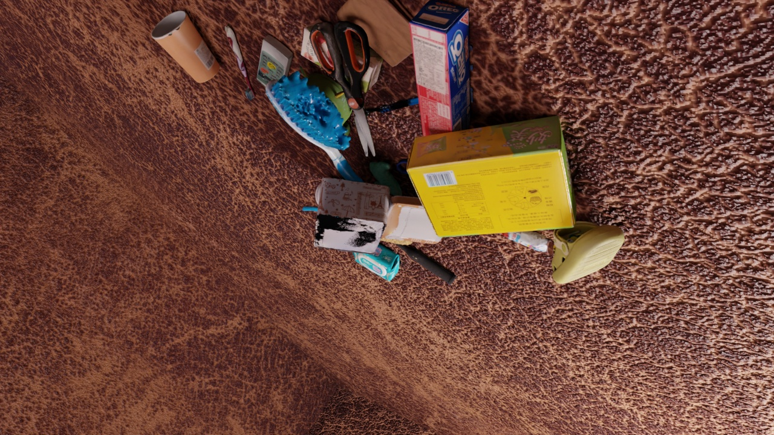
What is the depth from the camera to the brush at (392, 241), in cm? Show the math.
Opposite edges: (303, 207), (408, 244)
True size across the line of sight ≈ 23.9 cm
Size in pixels = √((408 − 303)² + (244 − 207)²) = 111 px
Focal length ≈ 550 px
Depth = focal length × true size / size in pixels = 550 × 23.9 / 111 = 118.4 cm
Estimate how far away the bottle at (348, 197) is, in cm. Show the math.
Opposite edges: (315, 194), (389, 205)
True size across the line of sight ≈ 16.1 cm
Size in pixels = √((389 − 315)² + (205 − 194)²) = 75 px
Depth = focal length × true size / size in pixels = 550 × 16.1 / 75 = 118.1 cm
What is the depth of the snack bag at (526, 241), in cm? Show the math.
Opposite edges: (502, 233), (552, 254)
True size across the line of sight ≈ 9.4 cm
Size in pixels = √((552 − 502)² + (254 − 233)²) = 54 px
Depth = focal length × true size / size in pixels = 550 × 9.4 / 54 = 95.7 cm
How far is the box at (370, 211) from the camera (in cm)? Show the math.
Opposite edges: (315, 225), (441, 237)
True size across the line of sight ≈ 24.3 cm
Size in pixels = √((441 − 315)² + (237 − 225)²) = 127 px
Depth = focal length × true size / size in pixels = 550 × 24.3 / 127 = 105.2 cm
